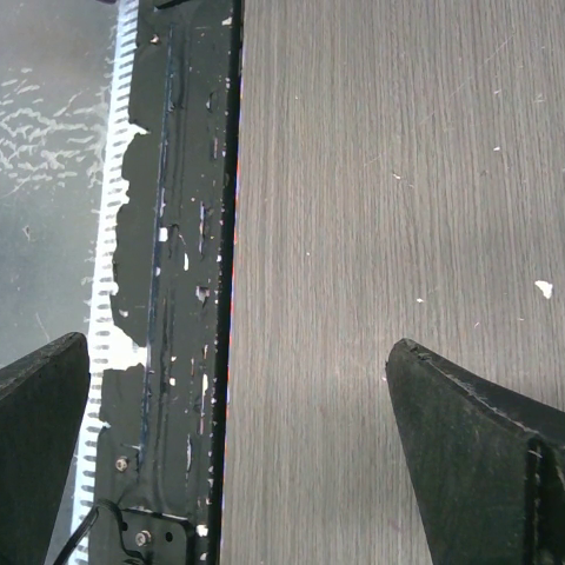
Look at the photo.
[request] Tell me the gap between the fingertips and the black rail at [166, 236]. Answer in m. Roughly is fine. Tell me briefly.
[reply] Roughly 0.26 metres.
